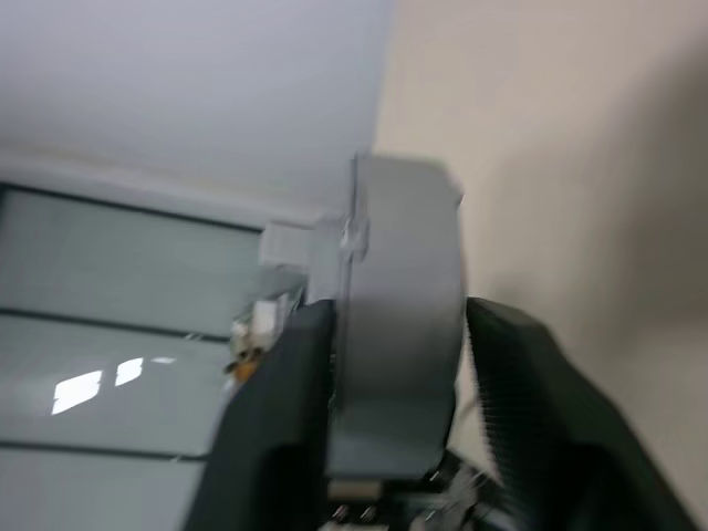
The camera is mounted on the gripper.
Tell me the distance from the viewpoint to the point at [340, 358].
around 0.086 m
I want to know how far the point at [413, 340] is from the camera.
around 0.087 m
Quick one: depth of the point at [330, 326]?
around 0.082 m
From this vantage point, how far off is the point at [407, 289]?
around 0.087 m
Camera distance of the point at [403, 222]?
around 0.092 m
